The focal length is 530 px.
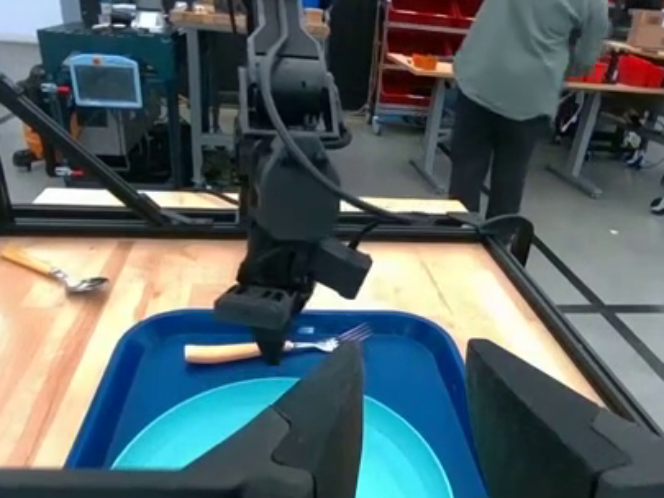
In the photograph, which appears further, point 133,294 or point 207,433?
point 133,294

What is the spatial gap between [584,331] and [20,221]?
6.350ft

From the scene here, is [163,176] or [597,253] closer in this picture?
[597,253]

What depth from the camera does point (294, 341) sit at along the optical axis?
0.577 metres

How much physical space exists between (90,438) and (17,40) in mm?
5966

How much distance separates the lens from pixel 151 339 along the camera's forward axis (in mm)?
559

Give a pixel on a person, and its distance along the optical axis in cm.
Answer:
(523,71), 174.7 cm

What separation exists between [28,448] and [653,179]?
4.339 m

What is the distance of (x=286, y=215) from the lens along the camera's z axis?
36.9cm

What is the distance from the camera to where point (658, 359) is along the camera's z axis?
1882 mm

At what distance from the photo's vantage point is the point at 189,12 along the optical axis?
8.180 ft

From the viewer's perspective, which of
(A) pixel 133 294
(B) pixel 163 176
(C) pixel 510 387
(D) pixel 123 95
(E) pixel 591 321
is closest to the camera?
(C) pixel 510 387

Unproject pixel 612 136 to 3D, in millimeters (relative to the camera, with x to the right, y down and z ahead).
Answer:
(2222, -888, 4073)

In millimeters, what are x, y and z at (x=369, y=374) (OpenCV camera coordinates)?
(39, 129, 537)

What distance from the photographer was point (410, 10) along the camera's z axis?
12.147 ft

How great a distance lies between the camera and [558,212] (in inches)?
121.76

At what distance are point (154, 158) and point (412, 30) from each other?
196.4cm

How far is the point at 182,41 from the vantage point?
2580 millimetres
